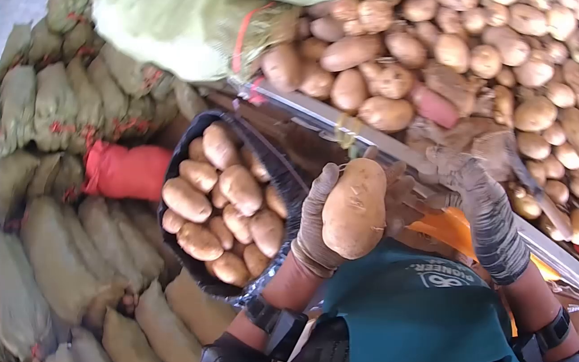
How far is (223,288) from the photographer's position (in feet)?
2.213

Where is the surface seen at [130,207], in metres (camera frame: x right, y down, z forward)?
(-1.094, 0.161, 1.639)

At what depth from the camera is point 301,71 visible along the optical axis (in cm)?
45.8

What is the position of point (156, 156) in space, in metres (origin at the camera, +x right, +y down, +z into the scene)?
(-0.700, -0.134, 1.312)

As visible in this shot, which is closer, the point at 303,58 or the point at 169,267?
the point at 303,58

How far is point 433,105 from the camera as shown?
0.384 metres

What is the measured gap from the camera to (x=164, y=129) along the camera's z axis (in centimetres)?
154.7

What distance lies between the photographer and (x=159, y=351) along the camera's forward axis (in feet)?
3.040

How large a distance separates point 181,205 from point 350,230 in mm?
480

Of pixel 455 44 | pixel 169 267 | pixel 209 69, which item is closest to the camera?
pixel 455 44

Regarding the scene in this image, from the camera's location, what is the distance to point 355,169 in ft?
0.999

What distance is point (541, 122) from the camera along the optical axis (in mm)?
306

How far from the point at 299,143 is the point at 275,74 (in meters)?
0.646

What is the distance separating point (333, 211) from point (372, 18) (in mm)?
304

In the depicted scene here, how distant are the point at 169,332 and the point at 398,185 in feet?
3.863

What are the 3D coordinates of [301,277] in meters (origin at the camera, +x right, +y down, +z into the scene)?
(0.014, 0.123, 0.333)

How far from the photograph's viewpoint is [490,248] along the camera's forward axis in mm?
191

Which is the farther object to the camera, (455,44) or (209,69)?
(209,69)

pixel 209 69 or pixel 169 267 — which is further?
pixel 169 267

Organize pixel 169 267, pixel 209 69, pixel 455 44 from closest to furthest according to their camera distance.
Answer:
pixel 455 44 → pixel 209 69 → pixel 169 267

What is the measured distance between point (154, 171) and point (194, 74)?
3.039ft

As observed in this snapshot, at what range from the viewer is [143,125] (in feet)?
4.835

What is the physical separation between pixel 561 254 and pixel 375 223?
1.325ft
